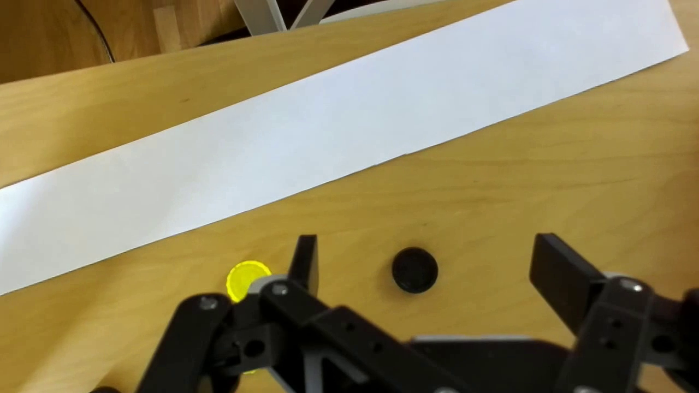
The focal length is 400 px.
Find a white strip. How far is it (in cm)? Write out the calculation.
Pixel: (535, 51)
Edge pixels: (309, 76), (345, 175)
Apparent size = √((345 - 309)² + (175 - 76)²) = 105 px
Actual size ≈ 7.4 cm
Distance from the camera = focal length × actual size / apparent size = 400 × 7.4 / 105 = 28.2 cm
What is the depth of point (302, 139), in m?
0.28
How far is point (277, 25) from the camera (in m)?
0.44
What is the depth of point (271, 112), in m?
0.28
